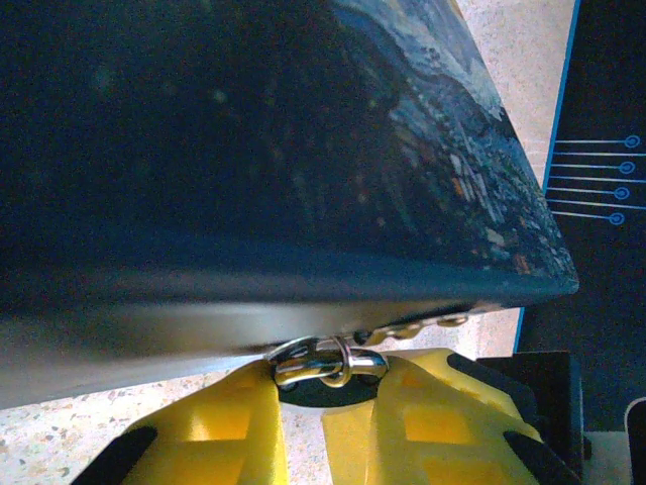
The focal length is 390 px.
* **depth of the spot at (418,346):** 13.3 in
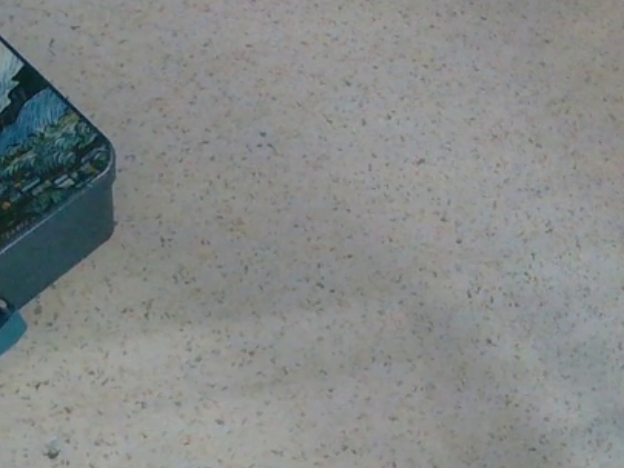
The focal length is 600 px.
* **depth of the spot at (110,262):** 12.8 in
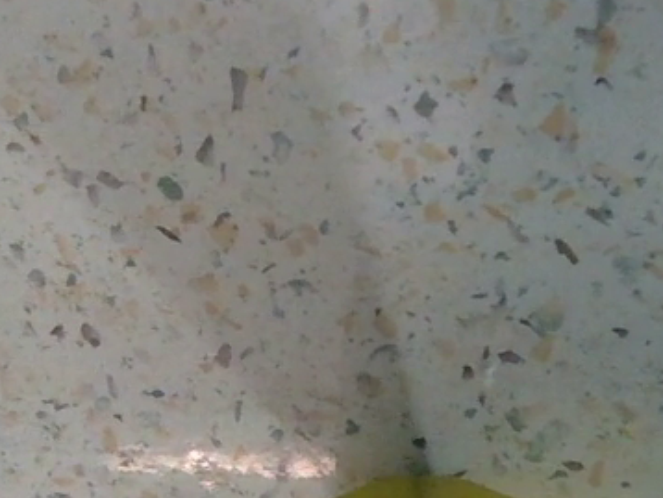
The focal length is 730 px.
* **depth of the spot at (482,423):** 3.5 in
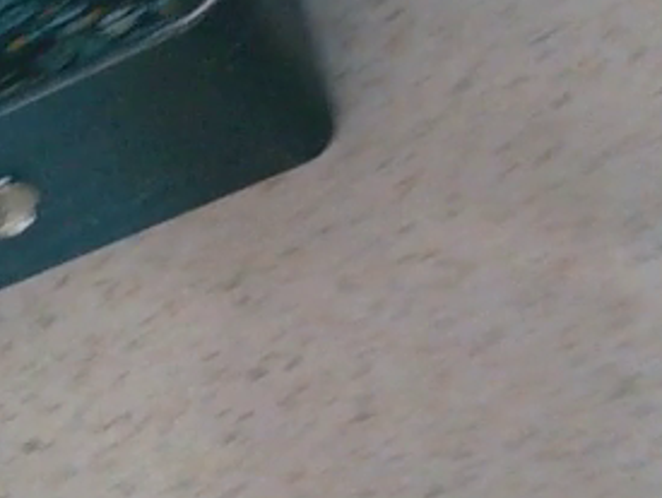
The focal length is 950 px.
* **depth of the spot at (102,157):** 9.3 in
